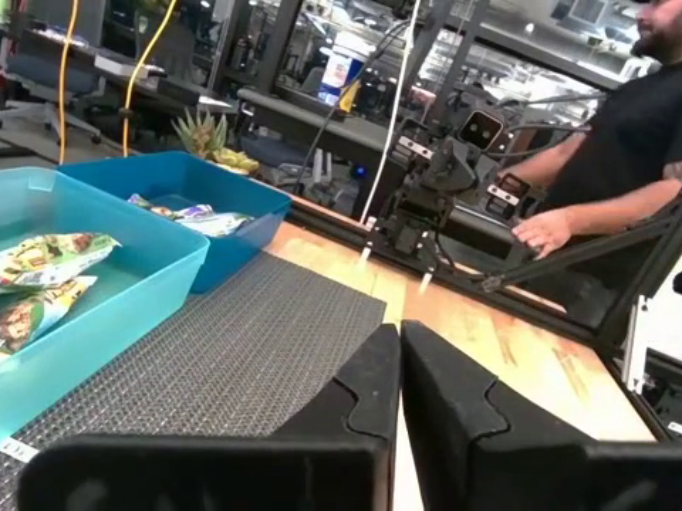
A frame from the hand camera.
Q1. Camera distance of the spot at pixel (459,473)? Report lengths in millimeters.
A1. Seen from the camera, the spot at pixel (459,473) lies at a depth of 63 millimeters.

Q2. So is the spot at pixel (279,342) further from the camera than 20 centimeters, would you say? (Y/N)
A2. Y

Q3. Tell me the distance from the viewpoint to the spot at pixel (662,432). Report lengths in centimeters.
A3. The estimated depth of the spot at pixel (662,432) from the camera is 55.0 centimeters.

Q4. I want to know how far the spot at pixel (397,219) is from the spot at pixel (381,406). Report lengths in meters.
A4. The distance from the spot at pixel (397,219) to the spot at pixel (381,406) is 0.700 meters.

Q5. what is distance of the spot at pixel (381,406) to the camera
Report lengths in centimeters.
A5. From the lens, the spot at pixel (381,406) is about 6.4 centimeters away.

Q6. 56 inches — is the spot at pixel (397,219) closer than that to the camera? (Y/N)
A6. Y

